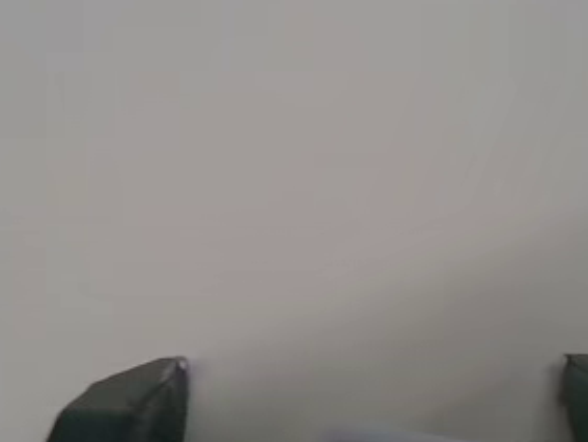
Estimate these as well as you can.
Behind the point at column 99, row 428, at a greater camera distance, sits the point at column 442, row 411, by 2.3 cm.
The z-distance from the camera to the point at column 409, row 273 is 11.3 cm.
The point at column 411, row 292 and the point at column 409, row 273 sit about 0.3 cm from each other.
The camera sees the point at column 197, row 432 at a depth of 10.0 cm.
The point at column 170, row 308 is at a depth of 11.2 cm.
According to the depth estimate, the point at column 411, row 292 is 11.1 cm from the camera.
